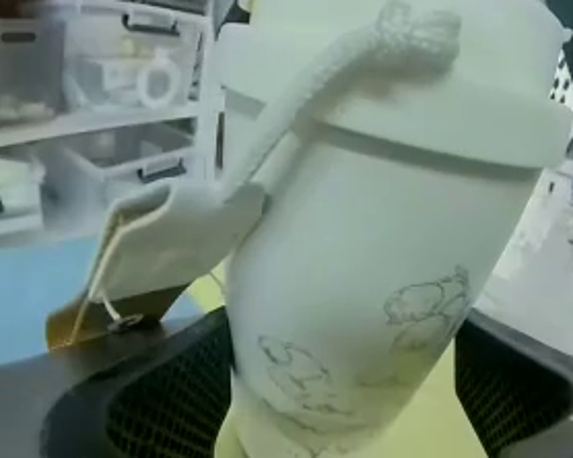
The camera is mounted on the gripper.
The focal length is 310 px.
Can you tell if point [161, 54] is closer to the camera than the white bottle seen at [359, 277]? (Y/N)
N

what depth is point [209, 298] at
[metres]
roughly 0.245 m

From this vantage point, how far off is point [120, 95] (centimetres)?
roughly 78.8 cm

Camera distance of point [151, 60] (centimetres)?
roughly 79.7 cm

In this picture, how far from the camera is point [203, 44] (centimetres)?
roughly 95.9 cm

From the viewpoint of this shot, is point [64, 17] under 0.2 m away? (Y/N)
N

